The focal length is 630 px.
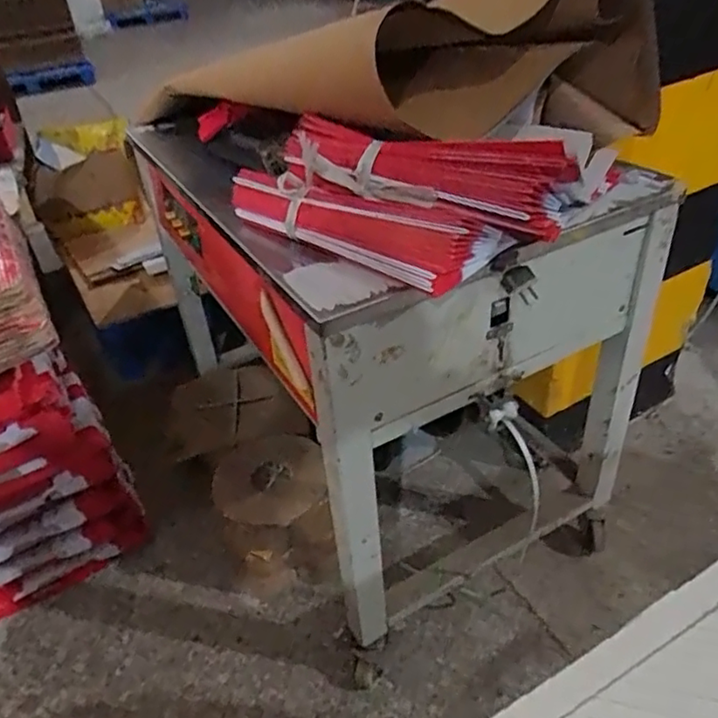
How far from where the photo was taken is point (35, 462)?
3.629 ft

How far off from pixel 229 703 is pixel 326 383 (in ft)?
2.34

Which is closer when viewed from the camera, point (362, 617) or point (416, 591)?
point (362, 617)

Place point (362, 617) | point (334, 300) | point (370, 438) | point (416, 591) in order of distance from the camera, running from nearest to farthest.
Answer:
point (334, 300) → point (370, 438) → point (362, 617) → point (416, 591)

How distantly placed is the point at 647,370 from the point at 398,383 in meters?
0.96

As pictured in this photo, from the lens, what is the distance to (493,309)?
79.2 cm

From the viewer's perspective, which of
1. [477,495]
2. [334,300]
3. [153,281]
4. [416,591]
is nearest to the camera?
[334,300]

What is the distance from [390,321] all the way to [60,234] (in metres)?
1.90

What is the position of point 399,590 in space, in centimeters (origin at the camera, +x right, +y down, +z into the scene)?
(7.2, 40.9, 110.6)

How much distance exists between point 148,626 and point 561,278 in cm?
102.5

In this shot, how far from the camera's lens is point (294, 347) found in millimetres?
762

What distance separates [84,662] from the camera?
46.35 inches

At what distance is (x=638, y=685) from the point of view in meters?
0.33

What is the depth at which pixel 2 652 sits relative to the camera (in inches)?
46.79

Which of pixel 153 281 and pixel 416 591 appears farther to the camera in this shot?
pixel 153 281

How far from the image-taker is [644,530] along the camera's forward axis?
133.6 centimetres

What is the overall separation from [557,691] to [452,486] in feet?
3.67

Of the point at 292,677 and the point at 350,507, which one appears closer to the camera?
the point at 350,507

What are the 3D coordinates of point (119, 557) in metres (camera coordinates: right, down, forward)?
(-0.510, 0.422, 1.333)

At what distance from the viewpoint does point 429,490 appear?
1460mm

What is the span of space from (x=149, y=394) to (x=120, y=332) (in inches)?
7.65

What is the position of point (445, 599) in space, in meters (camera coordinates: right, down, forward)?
(0.166, 0.459, 1.196)

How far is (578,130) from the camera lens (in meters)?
0.84
